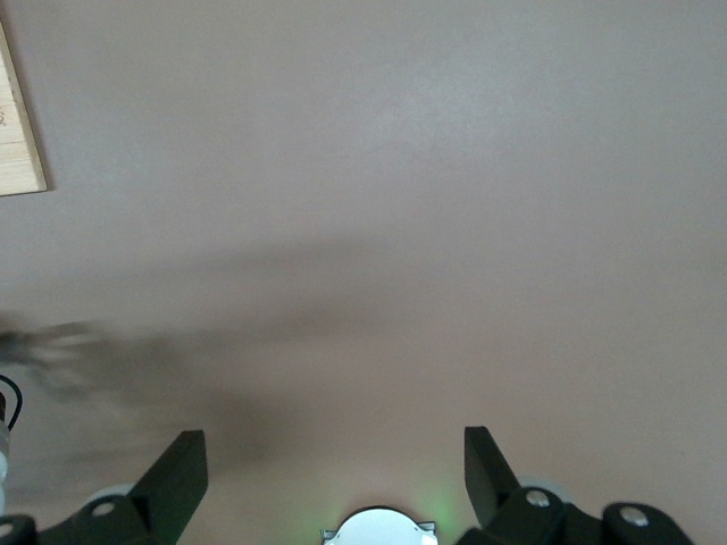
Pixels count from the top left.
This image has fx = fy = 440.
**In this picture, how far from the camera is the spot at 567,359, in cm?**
Looks like 64.2 cm.

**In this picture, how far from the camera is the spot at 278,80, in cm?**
Looks like 55.8 cm.

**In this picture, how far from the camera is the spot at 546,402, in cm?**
Looks like 65.8 cm.

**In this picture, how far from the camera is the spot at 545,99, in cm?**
Looks like 55.9 cm.

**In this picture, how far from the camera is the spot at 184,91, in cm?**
Looks like 56.2 cm.

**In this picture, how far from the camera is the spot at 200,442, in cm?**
Looks like 14.6 cm.

